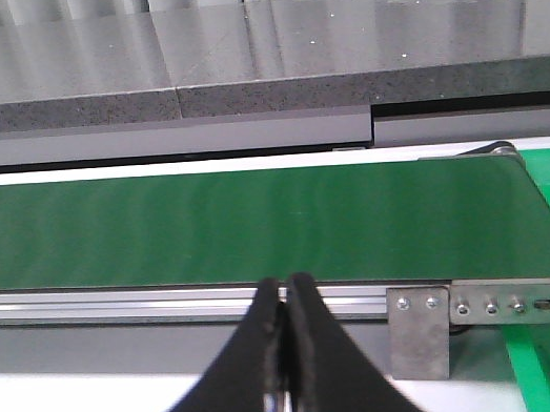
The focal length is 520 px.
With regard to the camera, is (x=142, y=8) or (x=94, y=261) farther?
(x=142, y=8)

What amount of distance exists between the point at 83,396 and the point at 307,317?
30.1 cm

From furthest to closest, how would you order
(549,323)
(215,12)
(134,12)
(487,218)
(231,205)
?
(134,12) > (215,12) > (231,205) > (487,218) > (549,323)

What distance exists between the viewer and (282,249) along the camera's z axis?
33.5 centimetres

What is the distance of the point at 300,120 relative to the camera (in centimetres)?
60.6

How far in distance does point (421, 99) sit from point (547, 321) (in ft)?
1.086

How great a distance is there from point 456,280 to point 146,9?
1079 mm

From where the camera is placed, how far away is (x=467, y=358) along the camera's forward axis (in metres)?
0.331

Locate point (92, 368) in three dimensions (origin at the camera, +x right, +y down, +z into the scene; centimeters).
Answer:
(-12.5, 11.1, 36.7)

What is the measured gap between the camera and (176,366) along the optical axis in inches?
14.11

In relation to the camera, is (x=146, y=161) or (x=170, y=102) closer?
(x=170, y=102)

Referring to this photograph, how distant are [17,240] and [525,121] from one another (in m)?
0.523

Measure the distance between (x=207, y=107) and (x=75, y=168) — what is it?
0.215 meters

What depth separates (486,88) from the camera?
1.796ft

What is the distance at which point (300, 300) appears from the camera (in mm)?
100

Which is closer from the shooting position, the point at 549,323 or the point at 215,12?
the point at 549,323

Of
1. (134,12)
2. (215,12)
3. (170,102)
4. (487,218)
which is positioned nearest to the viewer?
(487,218)

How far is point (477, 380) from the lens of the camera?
317 millimetres

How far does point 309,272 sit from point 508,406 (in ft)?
0.436

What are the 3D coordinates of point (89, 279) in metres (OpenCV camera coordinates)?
(-0.117, 0.046, 0.334)

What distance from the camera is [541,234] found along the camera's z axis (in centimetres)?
31.2

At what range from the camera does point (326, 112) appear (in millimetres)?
596

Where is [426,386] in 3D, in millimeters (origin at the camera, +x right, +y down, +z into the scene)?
(91, 108, 319)
